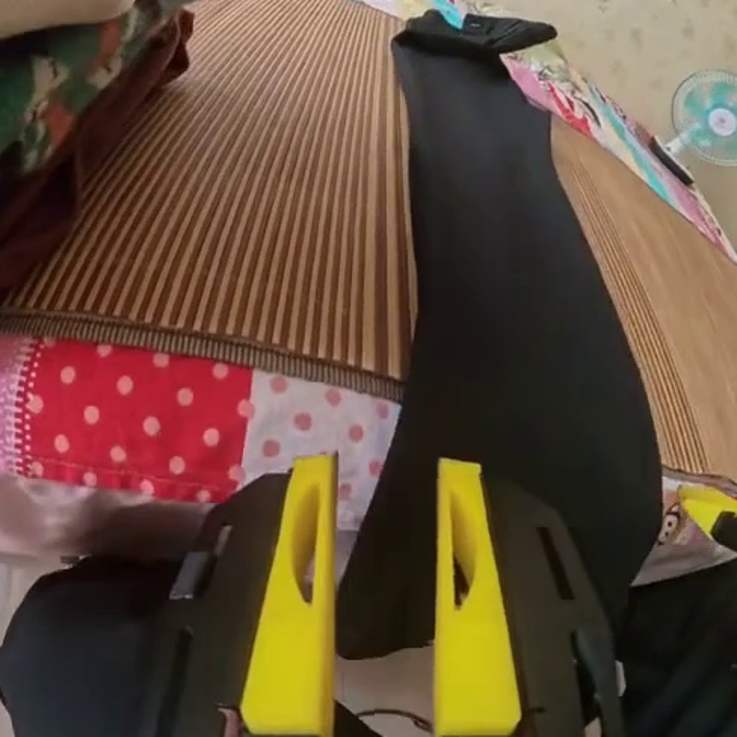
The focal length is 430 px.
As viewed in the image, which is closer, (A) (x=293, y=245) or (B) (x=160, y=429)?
(B) (x=160, y=429)

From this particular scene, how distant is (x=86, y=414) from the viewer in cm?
21.1

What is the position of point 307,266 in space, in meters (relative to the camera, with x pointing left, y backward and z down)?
(0.044, -0.306, -0.074)

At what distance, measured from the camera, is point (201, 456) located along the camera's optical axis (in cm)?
23.0

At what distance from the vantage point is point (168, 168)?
1.028 ft

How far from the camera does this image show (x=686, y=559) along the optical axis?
45.1 centimetres

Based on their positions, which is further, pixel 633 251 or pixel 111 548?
pixel 633 251

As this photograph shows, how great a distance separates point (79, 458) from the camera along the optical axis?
207 millimetres

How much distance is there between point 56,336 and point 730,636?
829 millimetres

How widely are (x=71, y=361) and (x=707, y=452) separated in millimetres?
669

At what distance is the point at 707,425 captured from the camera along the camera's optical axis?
49.1 centimetres

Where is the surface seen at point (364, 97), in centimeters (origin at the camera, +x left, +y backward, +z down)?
(0.9, -50.8, -35.4)

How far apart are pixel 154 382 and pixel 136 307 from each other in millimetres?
51

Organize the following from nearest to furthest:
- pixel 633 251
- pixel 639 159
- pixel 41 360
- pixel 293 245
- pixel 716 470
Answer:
pixel 41 360, pixel 293 245, pixel 716 470, pixel 633 251, pixel 639 159

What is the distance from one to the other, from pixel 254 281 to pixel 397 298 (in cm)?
11.0

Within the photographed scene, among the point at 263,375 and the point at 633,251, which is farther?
the point at 633,251

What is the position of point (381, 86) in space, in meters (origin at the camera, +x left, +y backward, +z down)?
(-0.012, -0.551, -0.403)

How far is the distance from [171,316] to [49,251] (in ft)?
0.34

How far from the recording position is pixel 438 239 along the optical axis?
0.37m

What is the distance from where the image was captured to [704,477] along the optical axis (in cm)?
41.0

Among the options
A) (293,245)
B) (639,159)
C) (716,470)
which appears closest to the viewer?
(293,245)

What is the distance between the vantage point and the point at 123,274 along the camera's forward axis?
0.814 ft

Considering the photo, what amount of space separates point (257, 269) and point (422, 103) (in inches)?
16.77
